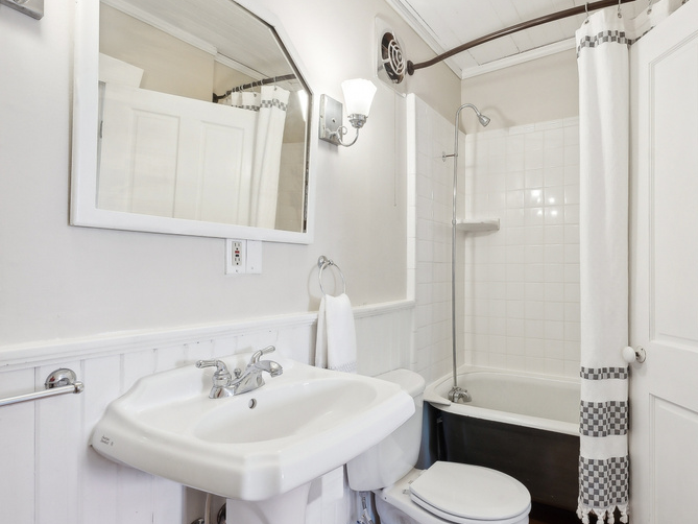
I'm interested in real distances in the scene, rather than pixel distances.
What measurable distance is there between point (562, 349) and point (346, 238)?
1.51 metres

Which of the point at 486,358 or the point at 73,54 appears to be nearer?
the point at 73,54

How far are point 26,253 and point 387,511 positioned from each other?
1.42 m

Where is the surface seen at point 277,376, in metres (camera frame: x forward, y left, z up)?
(1.14, 0.19, -0.32)

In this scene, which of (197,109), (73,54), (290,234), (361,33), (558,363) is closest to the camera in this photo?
(73,54)

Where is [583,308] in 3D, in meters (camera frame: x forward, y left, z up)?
(1.41, -0.86, -0.17)

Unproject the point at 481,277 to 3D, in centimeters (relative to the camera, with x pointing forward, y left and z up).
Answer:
(258, -87, -10)

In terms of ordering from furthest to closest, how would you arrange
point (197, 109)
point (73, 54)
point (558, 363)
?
point (558, 363) → point (197, 109) → point (73, 54)

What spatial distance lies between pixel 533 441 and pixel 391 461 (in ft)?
2.29

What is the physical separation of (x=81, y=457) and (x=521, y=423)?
5.20 ft

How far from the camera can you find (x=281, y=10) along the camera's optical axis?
139cm

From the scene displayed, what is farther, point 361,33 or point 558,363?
point 558,363

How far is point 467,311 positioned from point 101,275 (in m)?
2.15

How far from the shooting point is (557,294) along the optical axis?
2276mm

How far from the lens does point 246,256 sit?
1219 mm

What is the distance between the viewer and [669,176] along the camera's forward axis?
1208 mm

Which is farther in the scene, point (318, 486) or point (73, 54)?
point (318, 486)

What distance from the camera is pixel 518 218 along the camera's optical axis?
8.02 ft

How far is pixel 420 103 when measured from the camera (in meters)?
2.12

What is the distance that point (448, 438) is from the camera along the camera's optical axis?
1933mm

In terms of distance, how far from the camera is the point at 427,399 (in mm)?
1998

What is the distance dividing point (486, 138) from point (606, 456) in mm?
1939

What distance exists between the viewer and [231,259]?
1.18m
